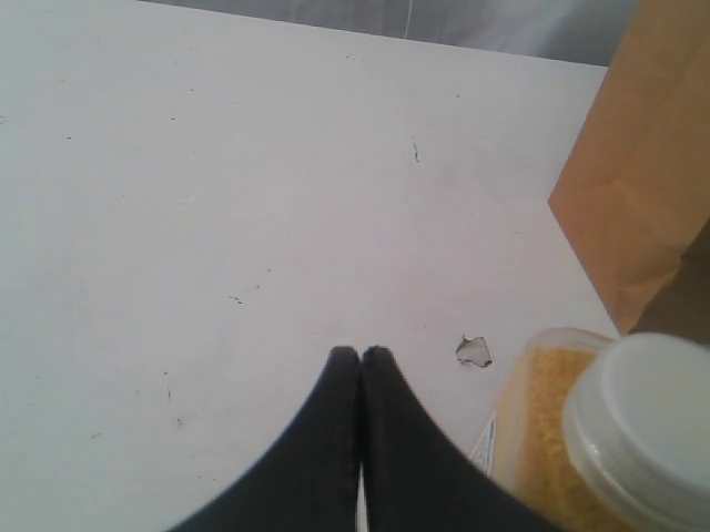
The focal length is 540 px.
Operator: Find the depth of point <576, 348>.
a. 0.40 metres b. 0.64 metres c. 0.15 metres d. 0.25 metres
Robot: c
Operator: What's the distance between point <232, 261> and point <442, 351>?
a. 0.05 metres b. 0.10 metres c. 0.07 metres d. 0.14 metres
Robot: d
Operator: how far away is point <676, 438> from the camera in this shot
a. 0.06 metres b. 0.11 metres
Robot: b
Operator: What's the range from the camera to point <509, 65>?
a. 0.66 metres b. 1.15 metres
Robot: a
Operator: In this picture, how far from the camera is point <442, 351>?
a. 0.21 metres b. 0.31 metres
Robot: b
